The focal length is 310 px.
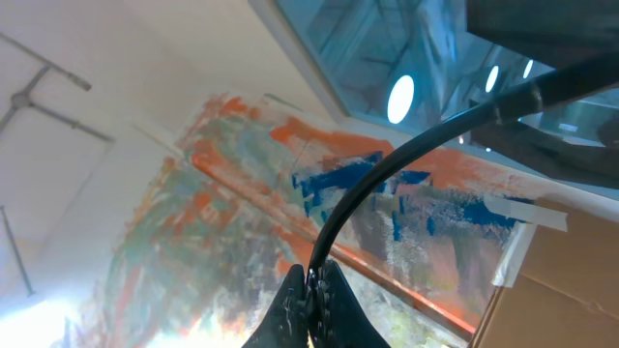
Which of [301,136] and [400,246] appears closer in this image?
[400,246]

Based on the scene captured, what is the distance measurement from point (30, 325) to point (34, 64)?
1.224 meters

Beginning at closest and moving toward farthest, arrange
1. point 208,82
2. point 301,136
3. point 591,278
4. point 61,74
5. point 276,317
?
point 276,317 → point 591,278 → point 301,136 → point 61,74 → point 208,82

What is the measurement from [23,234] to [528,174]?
2427mm

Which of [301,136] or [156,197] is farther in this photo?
[156,197]

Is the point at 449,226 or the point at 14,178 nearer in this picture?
the point at 449,226

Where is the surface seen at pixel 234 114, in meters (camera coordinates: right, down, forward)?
(-0.400, -0.321, 1.745)

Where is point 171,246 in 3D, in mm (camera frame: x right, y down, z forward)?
(-658, 364, 1524)

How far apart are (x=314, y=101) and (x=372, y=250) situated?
2.067ft

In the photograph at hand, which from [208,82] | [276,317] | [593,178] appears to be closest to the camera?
[276,317]

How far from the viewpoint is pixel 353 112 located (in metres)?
1.331

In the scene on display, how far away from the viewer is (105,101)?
1758mm

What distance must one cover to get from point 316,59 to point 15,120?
1.573 m

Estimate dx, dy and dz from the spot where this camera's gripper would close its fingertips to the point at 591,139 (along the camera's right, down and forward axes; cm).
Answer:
(62.8, -10.7, 59.0)

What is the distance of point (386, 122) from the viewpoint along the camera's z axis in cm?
122.5

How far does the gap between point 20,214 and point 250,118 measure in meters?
1.379

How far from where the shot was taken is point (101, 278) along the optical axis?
1.668m

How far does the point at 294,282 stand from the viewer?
0.075m

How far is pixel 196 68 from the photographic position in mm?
1957

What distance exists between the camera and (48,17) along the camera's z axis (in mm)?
1463

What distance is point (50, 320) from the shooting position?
1.511m

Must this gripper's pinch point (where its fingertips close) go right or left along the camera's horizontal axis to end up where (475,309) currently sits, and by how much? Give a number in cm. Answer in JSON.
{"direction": "right", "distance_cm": 45.4}

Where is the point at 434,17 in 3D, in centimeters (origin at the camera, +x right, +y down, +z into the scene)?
(83.8, -101.1, 203.8)

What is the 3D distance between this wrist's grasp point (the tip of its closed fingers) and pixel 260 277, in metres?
1.180

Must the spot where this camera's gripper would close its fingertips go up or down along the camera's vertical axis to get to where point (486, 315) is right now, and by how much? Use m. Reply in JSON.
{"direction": "down", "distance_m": 0.343}

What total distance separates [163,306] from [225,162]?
71.6 cm

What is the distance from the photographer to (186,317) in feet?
4.222
